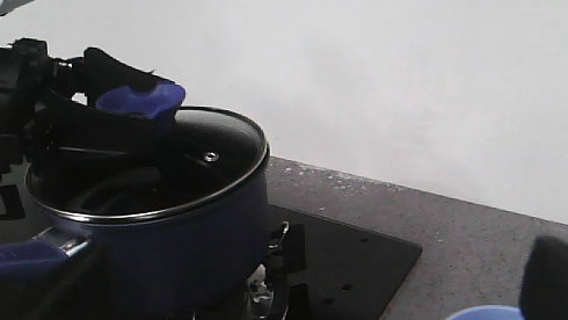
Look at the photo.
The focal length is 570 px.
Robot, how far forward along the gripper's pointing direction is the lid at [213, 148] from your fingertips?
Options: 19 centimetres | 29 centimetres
29 centimetres
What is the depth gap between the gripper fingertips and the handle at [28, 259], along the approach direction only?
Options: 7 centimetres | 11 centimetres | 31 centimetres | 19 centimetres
19 centimetres
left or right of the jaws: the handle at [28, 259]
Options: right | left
left
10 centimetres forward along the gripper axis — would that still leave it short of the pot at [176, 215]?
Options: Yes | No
Yes
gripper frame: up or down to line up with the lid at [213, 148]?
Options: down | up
down
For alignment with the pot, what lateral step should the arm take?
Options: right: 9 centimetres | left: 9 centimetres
left: 9 centimetres
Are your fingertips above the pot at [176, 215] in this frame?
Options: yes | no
no
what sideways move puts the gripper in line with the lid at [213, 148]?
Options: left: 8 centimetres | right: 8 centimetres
left: 8 centimetres
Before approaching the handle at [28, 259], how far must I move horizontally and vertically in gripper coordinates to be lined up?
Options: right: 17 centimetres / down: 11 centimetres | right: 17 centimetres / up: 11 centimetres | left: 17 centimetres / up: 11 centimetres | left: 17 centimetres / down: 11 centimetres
left: 17 centimetres / down: 11 centimetres
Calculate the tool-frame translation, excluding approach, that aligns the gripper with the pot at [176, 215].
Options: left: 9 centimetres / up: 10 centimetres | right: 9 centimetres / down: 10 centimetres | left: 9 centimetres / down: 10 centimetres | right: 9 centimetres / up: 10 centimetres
left: 9 centimetres / down: 10 centimetres
